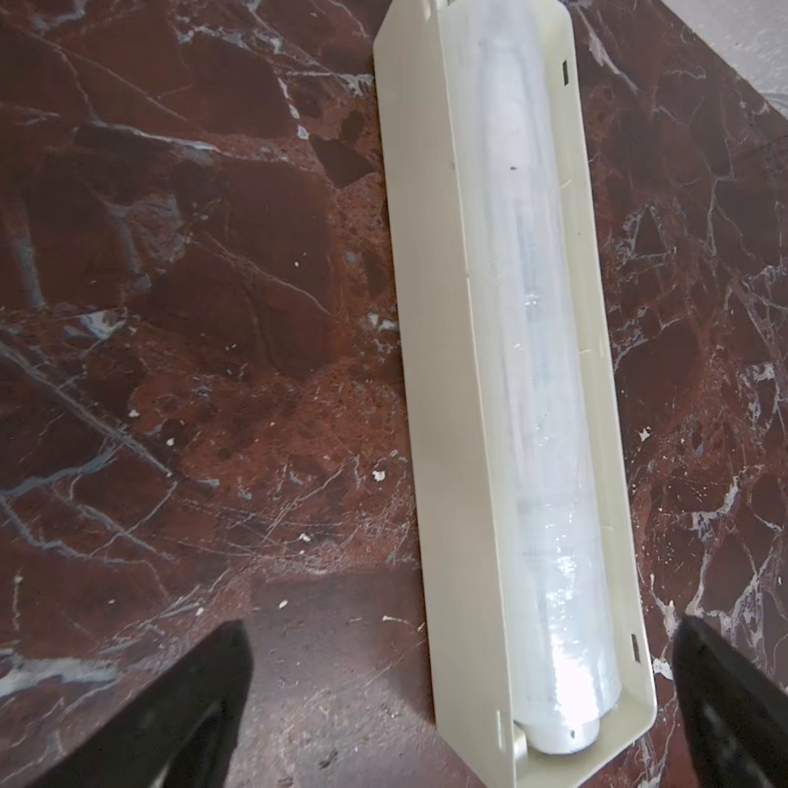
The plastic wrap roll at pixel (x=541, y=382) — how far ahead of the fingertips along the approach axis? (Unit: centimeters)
About 10.3 centimeters.
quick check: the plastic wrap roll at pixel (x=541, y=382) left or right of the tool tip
Right.
